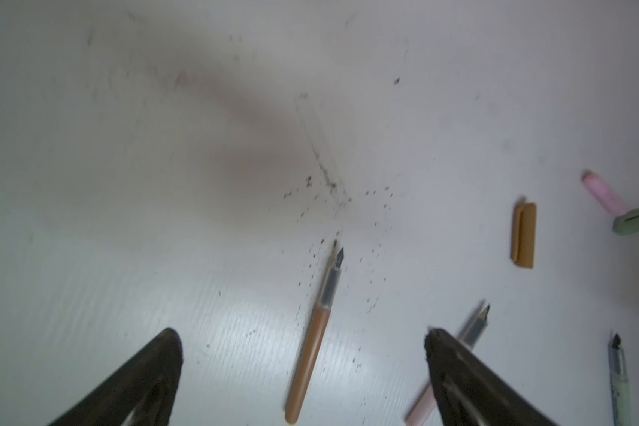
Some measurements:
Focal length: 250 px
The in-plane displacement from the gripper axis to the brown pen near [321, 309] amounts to 1.4 centimetres right and 6.4 centimetres down.
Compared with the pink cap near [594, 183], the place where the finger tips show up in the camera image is lower.
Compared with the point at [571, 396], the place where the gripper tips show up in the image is higher.
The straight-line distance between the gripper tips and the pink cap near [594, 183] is 34.9 centimetres.
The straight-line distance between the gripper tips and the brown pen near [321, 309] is 9.7 centimetres.
